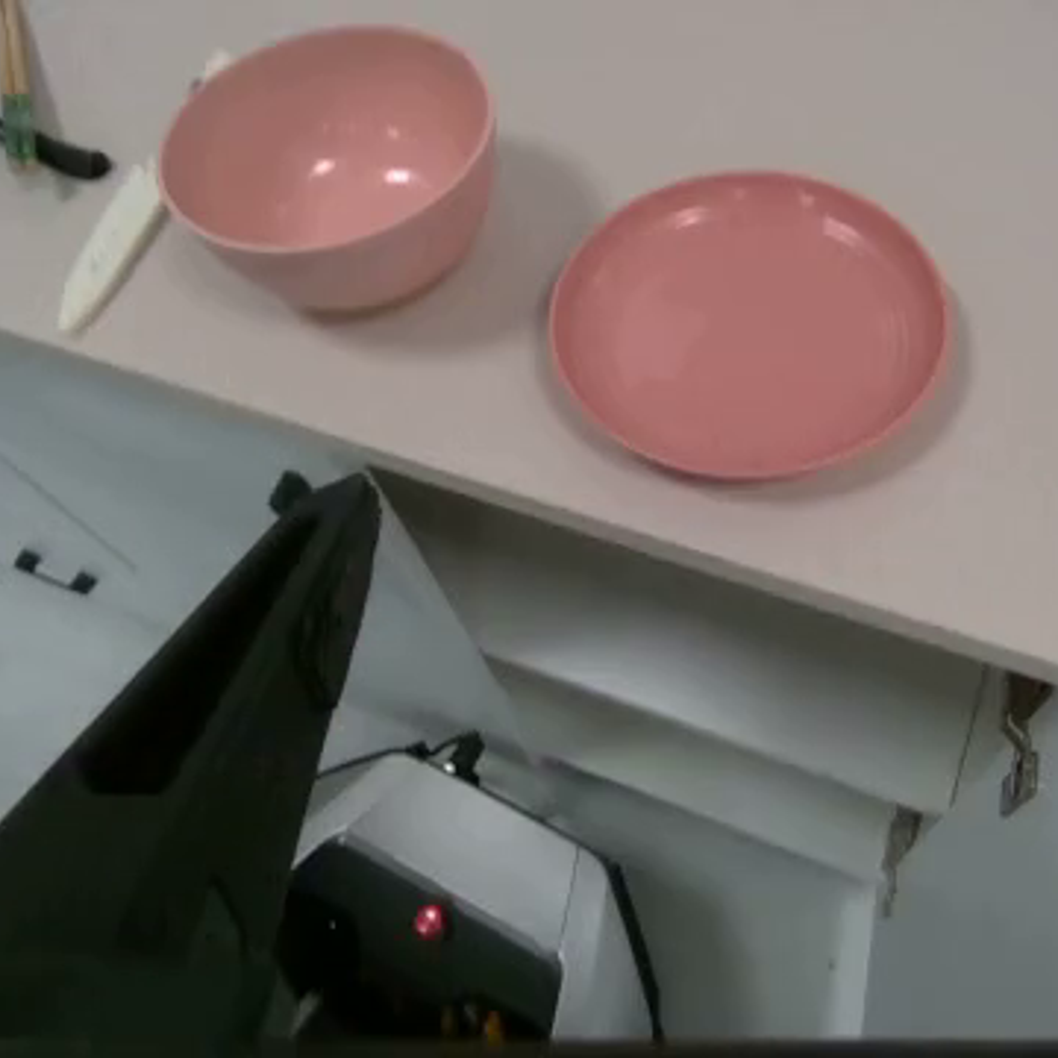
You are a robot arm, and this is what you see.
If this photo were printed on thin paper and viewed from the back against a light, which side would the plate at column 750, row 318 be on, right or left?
Left.
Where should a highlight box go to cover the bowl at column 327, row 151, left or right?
Left.
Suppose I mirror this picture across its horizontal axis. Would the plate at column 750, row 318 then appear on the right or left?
Right.
